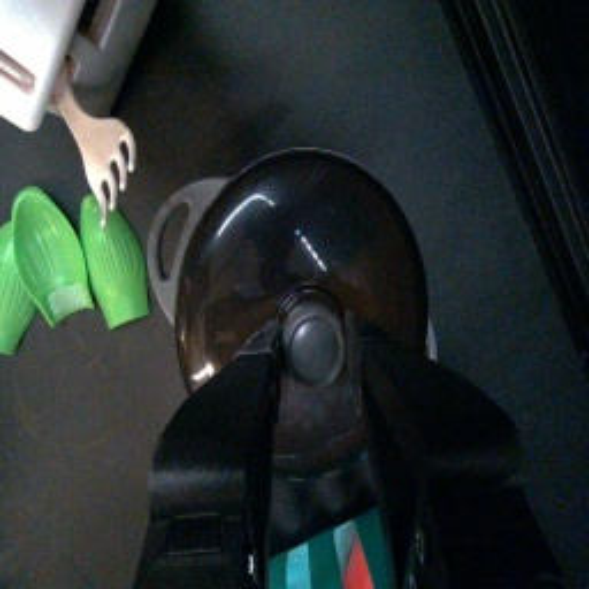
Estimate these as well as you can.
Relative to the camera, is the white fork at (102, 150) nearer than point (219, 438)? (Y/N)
N
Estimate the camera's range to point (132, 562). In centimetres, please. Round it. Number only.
24
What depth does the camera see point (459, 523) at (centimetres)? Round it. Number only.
7
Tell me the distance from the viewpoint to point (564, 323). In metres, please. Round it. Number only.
0.24
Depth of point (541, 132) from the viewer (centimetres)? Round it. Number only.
20
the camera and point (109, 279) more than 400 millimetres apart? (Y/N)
N
